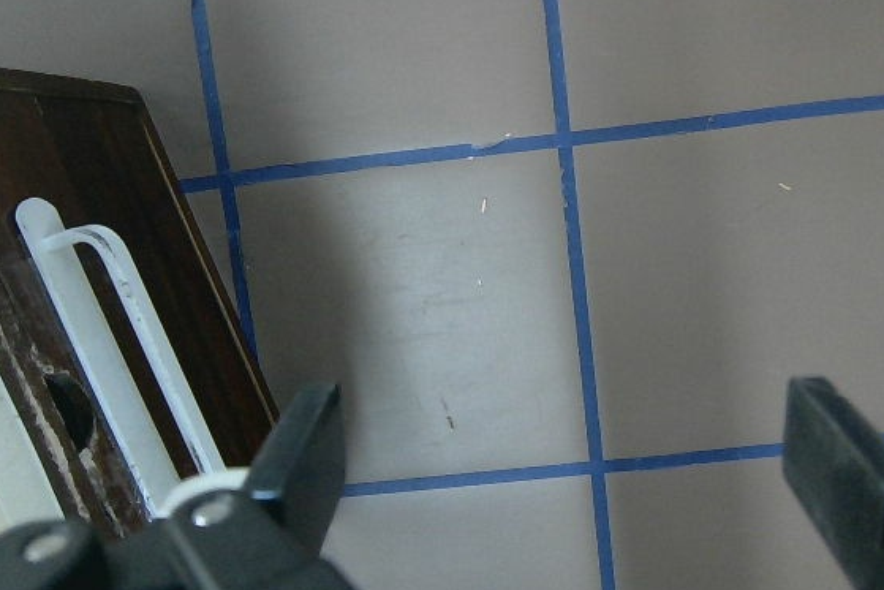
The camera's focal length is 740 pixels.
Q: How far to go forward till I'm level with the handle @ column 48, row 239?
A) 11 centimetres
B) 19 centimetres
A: B)
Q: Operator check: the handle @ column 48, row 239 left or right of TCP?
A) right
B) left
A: B)
